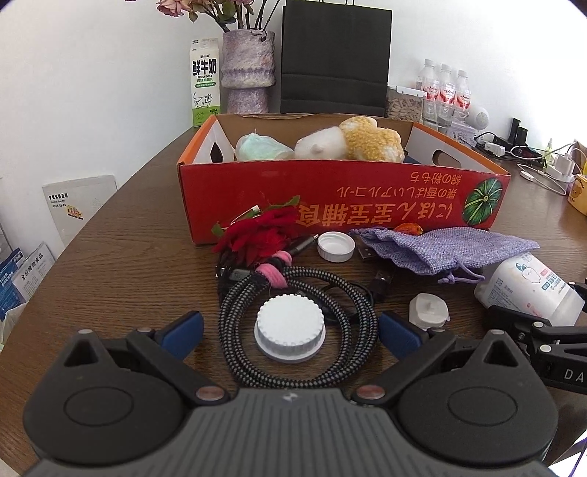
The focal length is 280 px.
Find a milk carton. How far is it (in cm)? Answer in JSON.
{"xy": [204, 58], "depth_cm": 52.0}
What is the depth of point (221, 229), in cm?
19.4
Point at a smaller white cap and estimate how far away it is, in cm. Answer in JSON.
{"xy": [429, 310], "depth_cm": 16.0}
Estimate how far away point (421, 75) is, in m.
0.594
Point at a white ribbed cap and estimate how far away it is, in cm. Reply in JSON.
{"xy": [290, 332], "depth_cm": 14.1}
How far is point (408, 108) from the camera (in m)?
0.587
